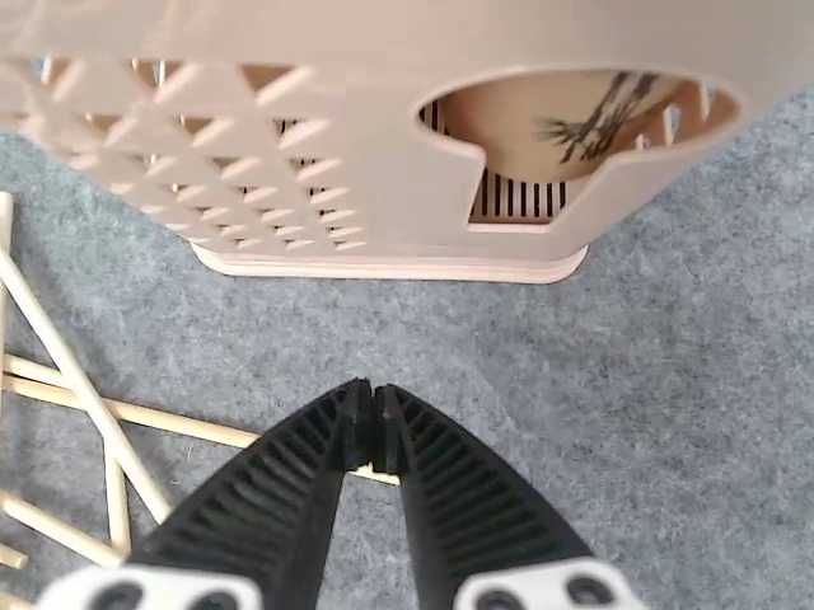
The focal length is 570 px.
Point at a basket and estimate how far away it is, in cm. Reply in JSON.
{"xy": [382, 153], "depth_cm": 10.6}
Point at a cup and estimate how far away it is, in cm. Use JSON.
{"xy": [571, 122], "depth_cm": 10.2}
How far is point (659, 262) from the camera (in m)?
0.207
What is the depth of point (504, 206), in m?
0.148
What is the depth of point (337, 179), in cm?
12.1
